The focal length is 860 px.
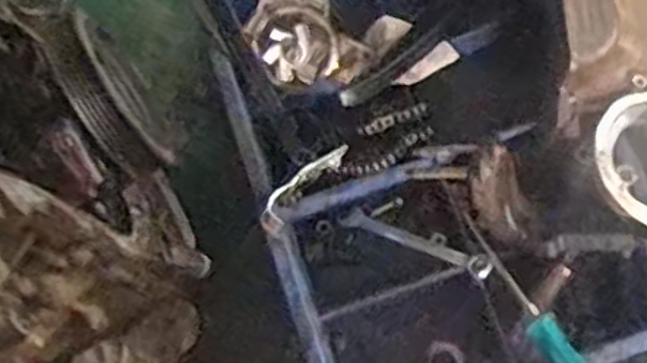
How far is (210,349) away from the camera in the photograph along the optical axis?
789 mm

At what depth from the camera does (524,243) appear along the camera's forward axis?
0.733 m

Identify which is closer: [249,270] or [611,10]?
[611,10]

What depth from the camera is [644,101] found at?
71.0 cm

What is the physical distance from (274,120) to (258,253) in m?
0.121

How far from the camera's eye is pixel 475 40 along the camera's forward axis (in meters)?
0.813

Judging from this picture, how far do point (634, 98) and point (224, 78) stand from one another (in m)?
0.359

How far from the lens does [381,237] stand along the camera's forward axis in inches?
32.27

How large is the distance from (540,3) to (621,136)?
167mm

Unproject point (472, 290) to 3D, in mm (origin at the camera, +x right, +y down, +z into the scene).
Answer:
(136, 100, 784)

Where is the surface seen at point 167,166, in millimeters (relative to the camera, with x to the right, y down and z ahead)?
(-125, -13, 713)

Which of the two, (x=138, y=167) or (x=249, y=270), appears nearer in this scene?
(x=138, y=167)

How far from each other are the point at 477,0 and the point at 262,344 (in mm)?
375

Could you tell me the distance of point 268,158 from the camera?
2.580 ft

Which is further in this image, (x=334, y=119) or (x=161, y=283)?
(x=334, y=119)

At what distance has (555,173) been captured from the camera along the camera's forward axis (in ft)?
2.337

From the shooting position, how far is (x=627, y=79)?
28.18 inches

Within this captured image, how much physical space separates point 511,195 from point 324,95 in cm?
19.4

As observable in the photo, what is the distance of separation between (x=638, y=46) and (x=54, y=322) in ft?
1.729

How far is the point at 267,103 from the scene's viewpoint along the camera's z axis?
2.564 ft

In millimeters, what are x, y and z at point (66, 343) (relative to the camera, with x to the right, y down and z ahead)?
(-200, 126, 701)
